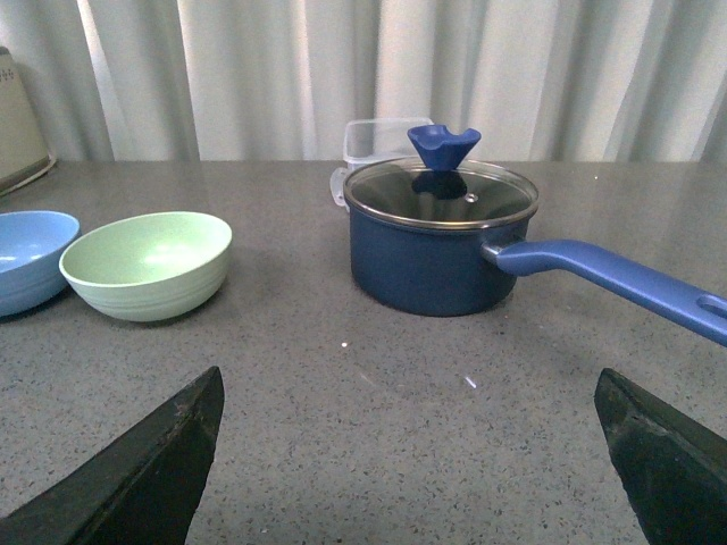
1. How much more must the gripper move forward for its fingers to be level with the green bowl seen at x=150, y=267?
11.9 inches
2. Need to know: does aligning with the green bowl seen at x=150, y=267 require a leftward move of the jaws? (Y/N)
Y
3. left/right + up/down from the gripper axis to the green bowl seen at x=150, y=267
left 8.4 inches and down 5.4 inches
